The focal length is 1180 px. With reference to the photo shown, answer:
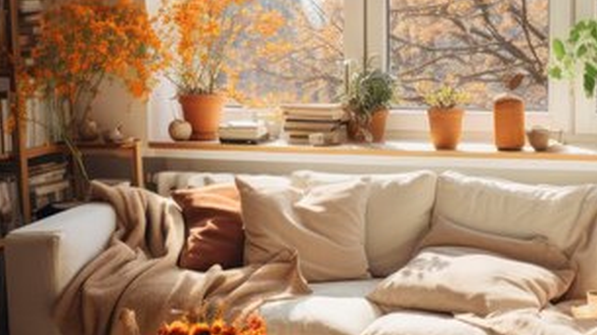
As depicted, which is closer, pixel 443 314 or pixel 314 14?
pixel 443 314

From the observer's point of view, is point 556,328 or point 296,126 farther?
point 296,126

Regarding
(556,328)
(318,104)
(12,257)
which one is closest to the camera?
(556,328)

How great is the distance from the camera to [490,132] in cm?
497

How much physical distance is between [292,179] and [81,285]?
0.98 metres

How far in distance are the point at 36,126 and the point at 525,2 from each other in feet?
6.95

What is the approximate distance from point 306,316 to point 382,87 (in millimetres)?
1464

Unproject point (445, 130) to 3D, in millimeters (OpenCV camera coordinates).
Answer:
(591, -150, 4747)

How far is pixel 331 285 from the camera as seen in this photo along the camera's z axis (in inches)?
166

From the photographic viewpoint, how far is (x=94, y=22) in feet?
15.8

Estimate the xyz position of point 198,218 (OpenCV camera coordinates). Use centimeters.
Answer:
(-38, 19, 450)

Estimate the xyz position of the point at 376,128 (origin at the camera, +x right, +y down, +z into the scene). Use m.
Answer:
(0.33, -0.16, 4.95)

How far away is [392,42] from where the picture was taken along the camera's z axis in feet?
16.9

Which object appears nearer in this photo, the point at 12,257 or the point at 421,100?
the point at 12,257

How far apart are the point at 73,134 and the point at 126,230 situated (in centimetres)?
89

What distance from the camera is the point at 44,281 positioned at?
13.4ft

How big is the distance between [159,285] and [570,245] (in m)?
1.44

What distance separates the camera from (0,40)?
4864mm

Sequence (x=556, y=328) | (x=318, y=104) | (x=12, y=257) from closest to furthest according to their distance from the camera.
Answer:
(x=556, y=328)
(x=12, y=257)
(x=318, y=104)

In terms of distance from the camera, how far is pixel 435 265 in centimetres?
395

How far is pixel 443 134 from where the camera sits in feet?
15.6

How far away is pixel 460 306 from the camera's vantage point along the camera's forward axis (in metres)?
3.75

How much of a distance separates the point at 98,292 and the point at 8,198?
1.08m
